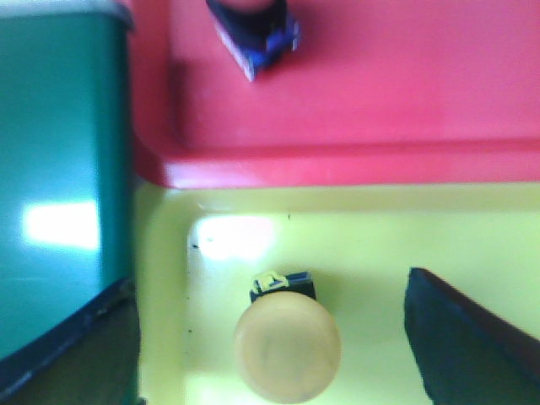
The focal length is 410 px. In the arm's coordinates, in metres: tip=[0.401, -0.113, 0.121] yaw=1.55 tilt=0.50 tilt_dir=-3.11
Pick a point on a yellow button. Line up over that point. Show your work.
Yellow button: at (288, 346)
Where the gripper would land: (279, 296)
Error right in the picture ~ 0.002 m
Error up in the picture ~ -0.017 m
Picture right, in the arm's axes = (cos(yaw), sin(yaw)) = (cos(1.55), sin(1.55)) = (0.021, 1.000)
Picture up, in the arm's axes = (-sin(yaw), cos(yaw)) = (-1.000, 0.021)
Move = error right * picture right + error up * picture up = 0.002 * (0.021, 1.000) + (-0.017) * (-1.000, 0.021) = (0.017, 0.002) m
Target = tip + move = (0.401, -0.113) + (0.017, 0.002) = (0.418, -0.111) m
Length of the move = sqrt(0.017**2 + 0.002**2) = 0.017 m
Lined up to begin with (within 0.02 m)? 0.017 < 0.02, so yes
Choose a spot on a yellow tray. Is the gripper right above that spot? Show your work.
Yellow tray: at (359, 236)
Where the gripper would land: (279, 296)
Error right in the picture ~ 0.041 m
Error up in the picture ~ 0.022 m
Picture right, in the arm's axes = (cos(yaw), sin(yaw)) = (cos(1.55), sin(1.55)) = (0.021, 1.000)
Picture up, in the arm's axes = (-sin(yaw), cos(yaw)) = (-1.000, 0.021)
Move = error right * picture right + error up * picture up = 0.041 * (0.021, 1.000) + 0.022 * (-1.000, 0.021) = (-0.021, 0.041) m
Target = tip + move = (0.401, -0.113) + (-0.021, 0.041) = (0.380, -0.072) m
Length of the move = sqrt((-0.021)**2 + 0.041**2) = 0.046 m
Lined up (within 0.02 m)? 0.046 >= 0.02, so no
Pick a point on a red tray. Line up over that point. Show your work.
Red tray: at (406, 90)
Where the gripper would land: (279, 296)
Error right in the picture ~ 0.066 m
Error up in the picture ~ 0.096 m
Picture right, in the arm's axes = (cos(yaw), sin(yaw)) = (cos(1.55), sin(1.55)) = (0.021, 1.000)
Picture up, in the arm's axes = (-sin(yaw), cos(yaw)) = (-1.000, 0.021)
Move = error right * picture right + error up * picture up = 0.066 * (0.021, 1.000) + 0.096 * (-1.000, 0.021) = (-0.095, 0.068) m
Target = tip + move = (0.401, -0.113) + (-0.095, 0.068) = (0.306, -0.045) m
Length of the move = sqrt((-0.095)**2 + 0.068**2) = 0.117 m
Lined up to begin with (within 0.02 m)? 0.117 >= 0.02, so no
